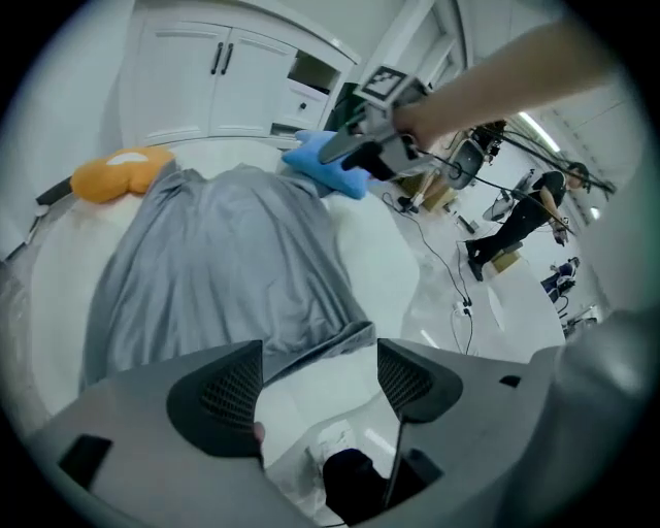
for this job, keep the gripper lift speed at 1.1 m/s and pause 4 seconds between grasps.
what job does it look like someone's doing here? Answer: someone seems to be spreading or tidying a cover using hand-held grippers.
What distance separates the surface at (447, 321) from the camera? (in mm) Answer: 690 mm.
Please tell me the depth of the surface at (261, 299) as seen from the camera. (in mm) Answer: 184 mm.
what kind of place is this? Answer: an indoor workspace with white cabinets
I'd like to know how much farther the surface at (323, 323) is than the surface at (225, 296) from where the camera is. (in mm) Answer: 43 mm.
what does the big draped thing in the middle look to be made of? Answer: it looks like soft, wrinkled fabric.
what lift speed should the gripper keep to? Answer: 1.1 m/s
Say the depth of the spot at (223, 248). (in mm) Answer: 182 mm.
